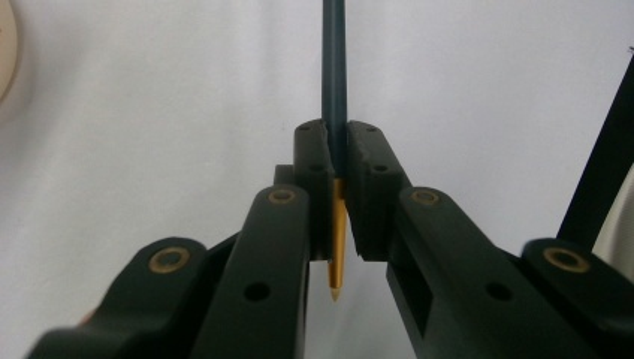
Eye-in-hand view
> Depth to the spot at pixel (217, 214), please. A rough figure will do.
It's 16 cm away.
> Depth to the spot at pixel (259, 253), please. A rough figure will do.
It's 6 cm away.
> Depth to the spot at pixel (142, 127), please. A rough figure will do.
It's 16 cm away.
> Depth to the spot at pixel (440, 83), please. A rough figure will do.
It's 16 cm away.
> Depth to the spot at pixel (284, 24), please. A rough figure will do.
It's 16 cm away.
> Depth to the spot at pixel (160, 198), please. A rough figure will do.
It's 15 cm away.
